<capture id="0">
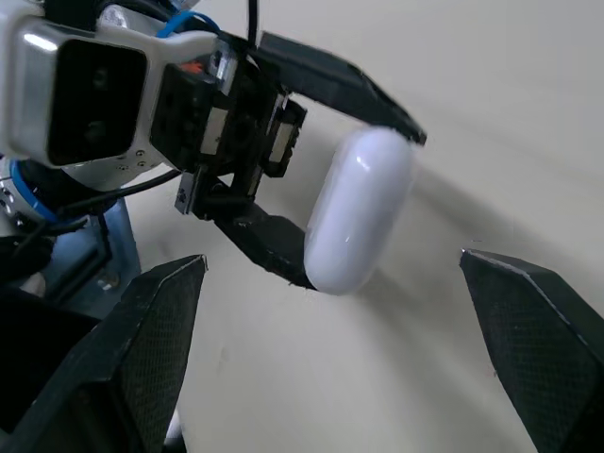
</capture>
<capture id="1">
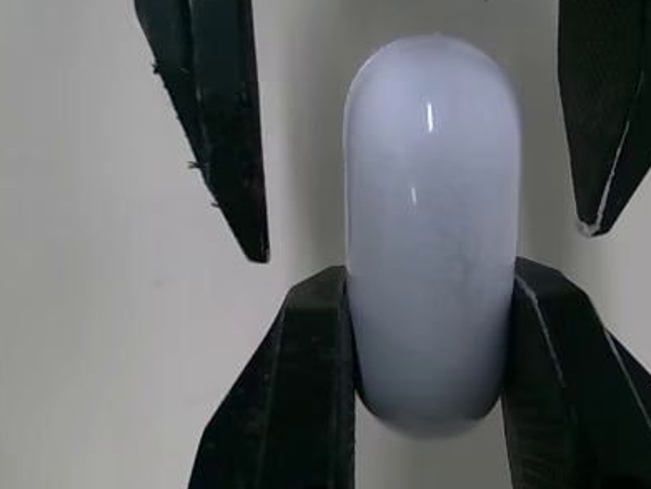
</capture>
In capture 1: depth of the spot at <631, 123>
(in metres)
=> 0.090
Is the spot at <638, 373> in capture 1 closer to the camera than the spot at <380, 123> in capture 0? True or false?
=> true
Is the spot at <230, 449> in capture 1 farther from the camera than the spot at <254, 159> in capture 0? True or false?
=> false
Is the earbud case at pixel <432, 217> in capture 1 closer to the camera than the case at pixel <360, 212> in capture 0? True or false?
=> true
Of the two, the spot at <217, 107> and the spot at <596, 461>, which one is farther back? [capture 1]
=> spot at <217, 107>
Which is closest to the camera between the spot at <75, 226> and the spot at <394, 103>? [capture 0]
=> spot at <394, 103>
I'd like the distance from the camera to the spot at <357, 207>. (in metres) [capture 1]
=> 0.078
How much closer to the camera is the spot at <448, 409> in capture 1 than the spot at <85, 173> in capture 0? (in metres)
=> 0.173
